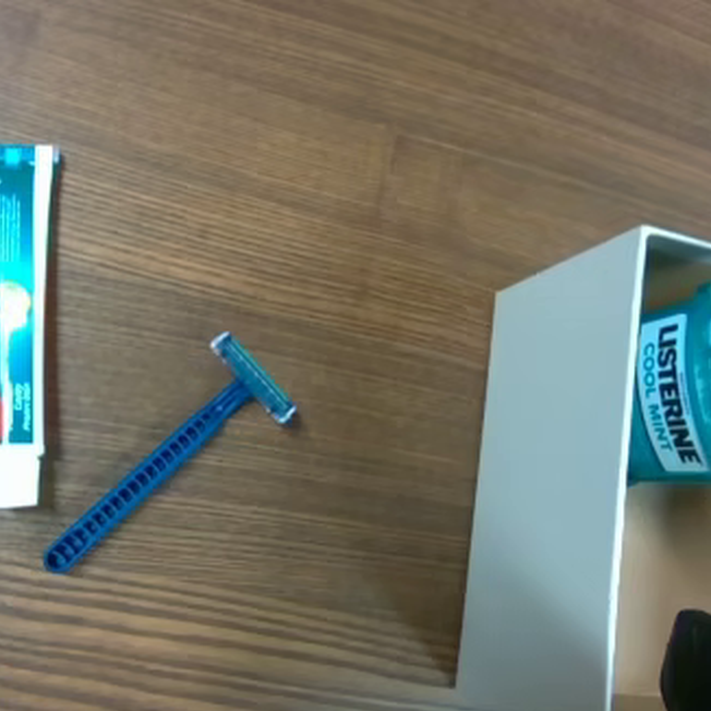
### In the camera's view, would moving the gripper a little to the left bring it sideways nearer to the teal toothpaste tube?
A: no
B: yes
B

### Which way, right or left, would I slide the gripper in a photo edit to move it away from the teal toothpaste tube?
A: right
B: left
A

